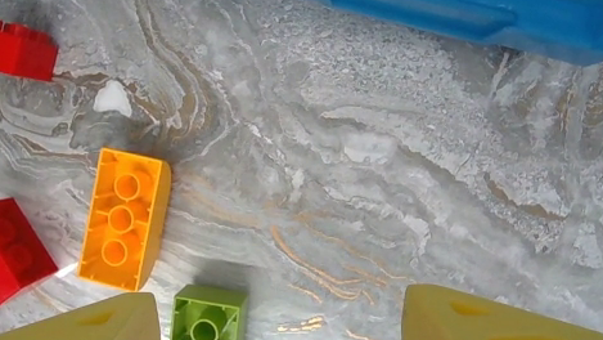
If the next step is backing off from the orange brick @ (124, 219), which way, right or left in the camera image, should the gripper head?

right

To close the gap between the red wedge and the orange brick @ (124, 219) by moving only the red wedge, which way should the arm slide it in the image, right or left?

right

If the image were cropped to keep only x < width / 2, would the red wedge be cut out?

no

